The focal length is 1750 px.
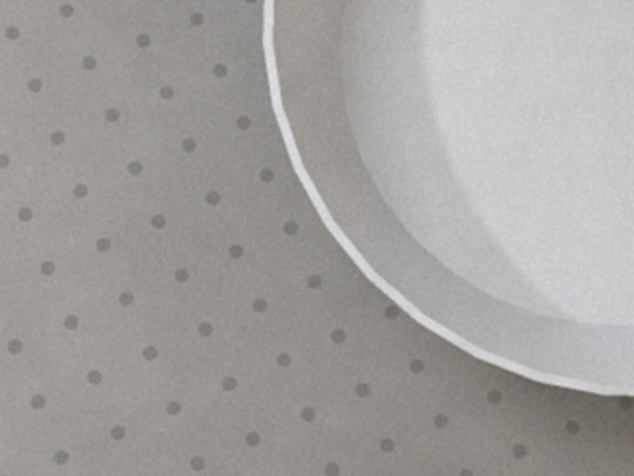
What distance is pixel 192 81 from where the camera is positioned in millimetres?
602

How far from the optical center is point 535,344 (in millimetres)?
565

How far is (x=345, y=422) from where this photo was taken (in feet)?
1.92

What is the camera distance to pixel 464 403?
1.928ft

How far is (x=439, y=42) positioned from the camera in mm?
604
